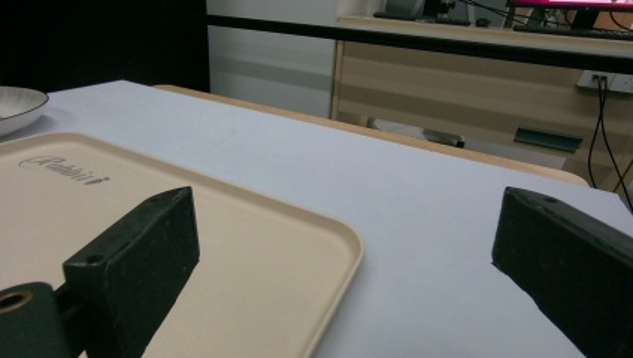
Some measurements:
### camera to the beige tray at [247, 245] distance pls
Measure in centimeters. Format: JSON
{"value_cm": 23.6}

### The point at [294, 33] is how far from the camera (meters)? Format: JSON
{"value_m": 1.199}

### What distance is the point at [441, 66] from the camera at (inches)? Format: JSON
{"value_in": 49.0}

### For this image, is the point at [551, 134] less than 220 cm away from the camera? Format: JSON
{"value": true}

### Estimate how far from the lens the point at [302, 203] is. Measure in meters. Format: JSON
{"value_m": 0.292}

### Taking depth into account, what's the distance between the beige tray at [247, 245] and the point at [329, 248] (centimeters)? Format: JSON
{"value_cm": 6.0}

